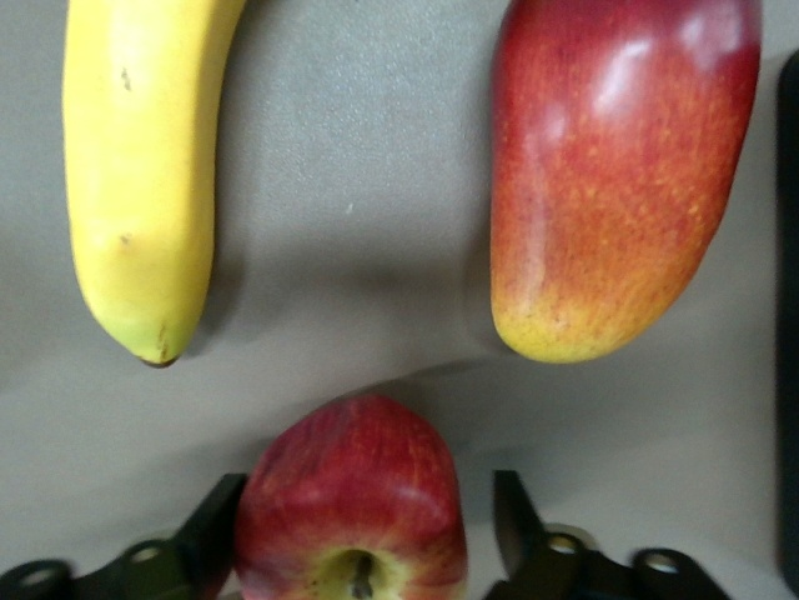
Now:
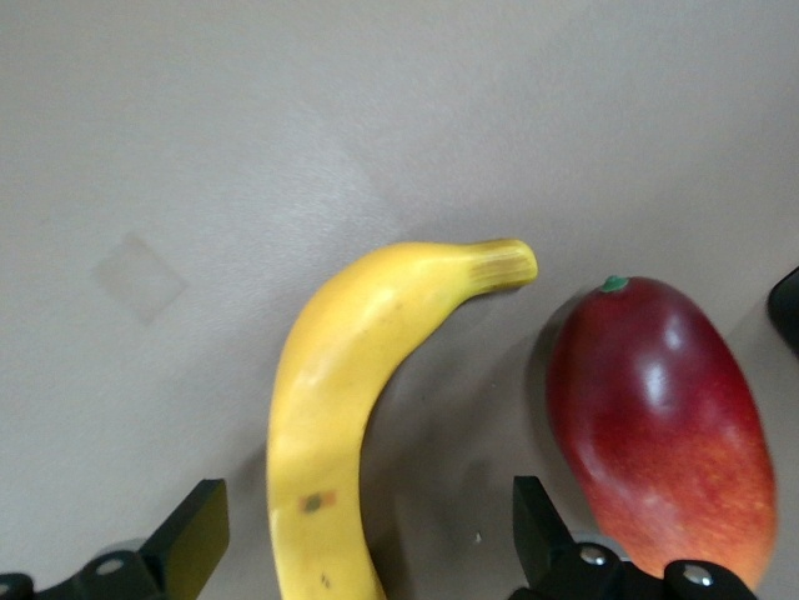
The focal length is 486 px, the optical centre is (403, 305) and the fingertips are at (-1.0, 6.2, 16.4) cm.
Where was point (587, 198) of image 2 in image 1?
out of view
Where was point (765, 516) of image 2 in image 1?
[691, 232]
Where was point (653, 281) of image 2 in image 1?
out of view
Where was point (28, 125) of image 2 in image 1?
out of view
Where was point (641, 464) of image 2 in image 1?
[585, 76]
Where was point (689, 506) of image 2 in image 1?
[616, 161]
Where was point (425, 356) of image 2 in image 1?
out of view
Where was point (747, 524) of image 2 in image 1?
[669, 224]
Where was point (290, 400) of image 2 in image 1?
out of view
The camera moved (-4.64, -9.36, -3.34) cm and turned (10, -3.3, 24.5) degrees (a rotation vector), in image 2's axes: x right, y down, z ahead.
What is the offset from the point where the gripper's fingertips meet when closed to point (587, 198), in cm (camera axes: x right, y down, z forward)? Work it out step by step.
Match in image 1: out of view, so can't triangulate
Depth ≈ 19.4 cm
Right of the camera = (x - centre x) × depth / focal length = (587 - 403) × 19.4 / 486 = 7.3 cm
Down from the camera = (y - centre y) × depth / focal length = (198 - 305) × 19.4 / 486 = -4.3 cm
From the fingertips = (right, down, depth) - fingertips = (7.3, -4.3, 19.4) - (-1.0, 6.2, 16.4) = (8.3, -10.5, 3.0) cm
Would the fingertips close on that exact spot? no
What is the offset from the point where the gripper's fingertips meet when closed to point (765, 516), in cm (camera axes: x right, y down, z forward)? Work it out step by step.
Match in image 1: (691, 232)
Lens distortion: small
Without the rotation = (691, 232) rotated by (-10, 3.3, -24.5) degrees = (680, 195)
Shift in y = 195 - 516 = -321 px
Pixels from centre = 195 - 305 = -110 px
Depth = (focal length × move down - pixels from centre × move ahead) / shift = (486 × (-9.36) - (-110) × (-3.34)) / (-321) = (-4548.96 - 367.4) / (-321) = -4916.36 / (-321) = 15.3 cm
Right of the camera ≈ 11.6 cm
Down from the camera ≈ 6.7 cm
From the fingertips = (right, down, depth) - fingertips = (11.6, 6.7, 15.3) - (-1.0, 6.2, 16.4) = (12.6, 0.5, -1.1) cm
Would the fingertips close on that exact spot? no
